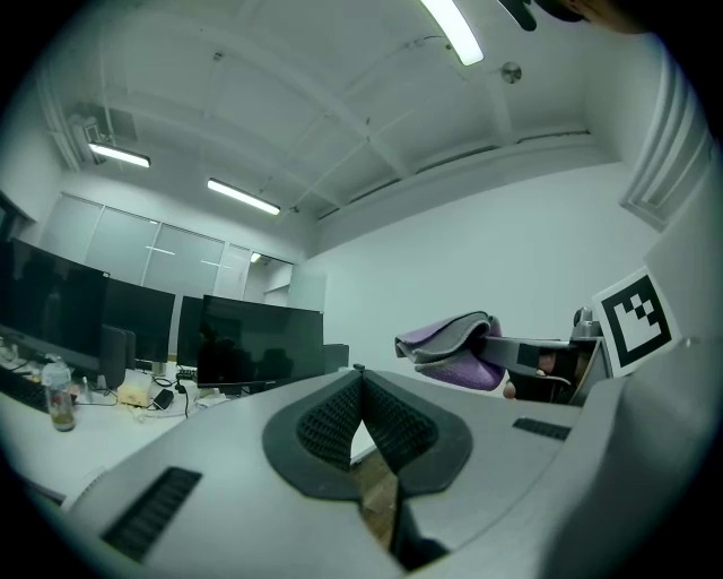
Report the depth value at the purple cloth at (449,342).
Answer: approximately 0.17 m
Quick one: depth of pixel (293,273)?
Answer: approximately 3.77 m
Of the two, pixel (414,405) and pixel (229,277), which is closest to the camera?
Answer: pixel (414,405)
